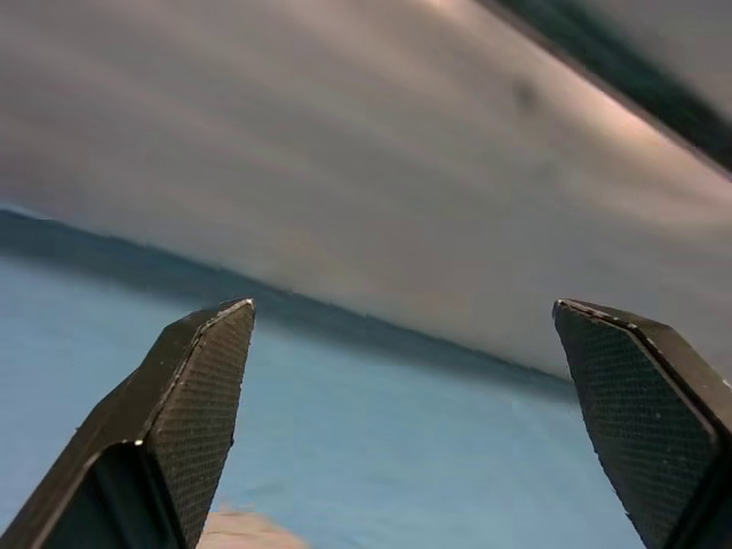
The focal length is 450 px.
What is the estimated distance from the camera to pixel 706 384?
0.064 metres

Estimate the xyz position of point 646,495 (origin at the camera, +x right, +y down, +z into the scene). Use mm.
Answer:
(44, 35, 72)

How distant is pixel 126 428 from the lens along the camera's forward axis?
6.0cm

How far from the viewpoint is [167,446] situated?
2.49 inches

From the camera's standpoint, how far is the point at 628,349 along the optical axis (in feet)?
0.249

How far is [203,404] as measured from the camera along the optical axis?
0.075m

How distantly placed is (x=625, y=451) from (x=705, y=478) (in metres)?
0.018

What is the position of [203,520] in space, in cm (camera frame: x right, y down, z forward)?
(-2.8, 4.1, 7.6)

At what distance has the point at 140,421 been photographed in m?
0.061

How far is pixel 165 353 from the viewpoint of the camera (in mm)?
73

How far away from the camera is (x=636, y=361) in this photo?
0.074m

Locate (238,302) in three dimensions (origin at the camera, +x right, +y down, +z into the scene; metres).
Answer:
(-0.028, 0.005, 0.097)

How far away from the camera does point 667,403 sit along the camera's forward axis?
66mm

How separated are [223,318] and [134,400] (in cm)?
2.5

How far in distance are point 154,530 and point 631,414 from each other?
0.077 metres

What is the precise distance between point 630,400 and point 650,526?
0.019 meters

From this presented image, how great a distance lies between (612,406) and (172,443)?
2.91 inches
